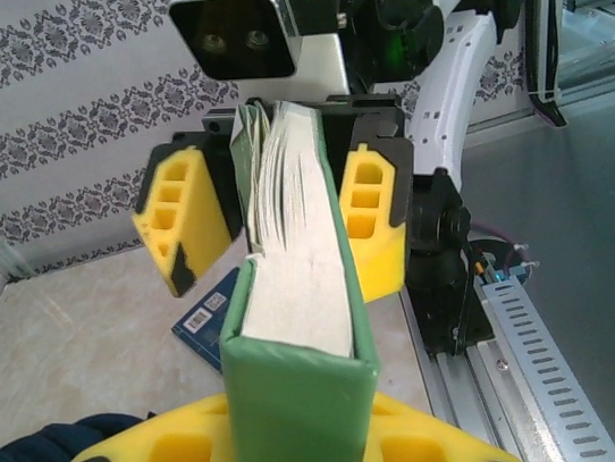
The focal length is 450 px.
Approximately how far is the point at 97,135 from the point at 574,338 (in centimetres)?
72.8

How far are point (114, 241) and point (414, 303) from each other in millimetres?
628

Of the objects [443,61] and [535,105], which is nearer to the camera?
[443,61]

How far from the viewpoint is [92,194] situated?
0.806 metres

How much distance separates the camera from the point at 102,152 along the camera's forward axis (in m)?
0.755

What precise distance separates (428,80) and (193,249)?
14.75 inches

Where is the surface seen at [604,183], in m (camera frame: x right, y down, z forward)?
(0.374, -0.060, 0.572)

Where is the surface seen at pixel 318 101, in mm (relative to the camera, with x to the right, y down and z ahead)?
(5, -65, 227)

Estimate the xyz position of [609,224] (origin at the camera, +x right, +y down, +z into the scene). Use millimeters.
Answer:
(349, -8, 521)

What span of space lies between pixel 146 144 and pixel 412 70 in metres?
0.564

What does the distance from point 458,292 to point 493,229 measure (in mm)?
120

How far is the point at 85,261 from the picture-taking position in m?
0.850

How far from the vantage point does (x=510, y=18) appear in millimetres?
489

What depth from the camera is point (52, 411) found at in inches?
21.73

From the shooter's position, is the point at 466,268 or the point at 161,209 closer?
the point at 161,209

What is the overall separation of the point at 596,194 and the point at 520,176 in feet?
0.323

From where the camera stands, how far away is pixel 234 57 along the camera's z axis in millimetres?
179

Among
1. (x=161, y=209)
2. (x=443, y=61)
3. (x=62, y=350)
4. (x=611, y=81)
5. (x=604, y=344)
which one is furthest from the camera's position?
(x=611, y=81)

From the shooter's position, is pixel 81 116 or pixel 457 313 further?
pixel 81 116

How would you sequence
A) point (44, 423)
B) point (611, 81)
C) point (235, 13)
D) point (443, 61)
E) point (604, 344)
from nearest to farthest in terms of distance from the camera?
point (235, 13) → point (604, 344) → point (443, 61) → point (44, 423) → point (611, 81)

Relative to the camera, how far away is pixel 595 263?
1.594 ft

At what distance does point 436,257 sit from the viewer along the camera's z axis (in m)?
0.455

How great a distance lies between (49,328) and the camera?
0.686 meters
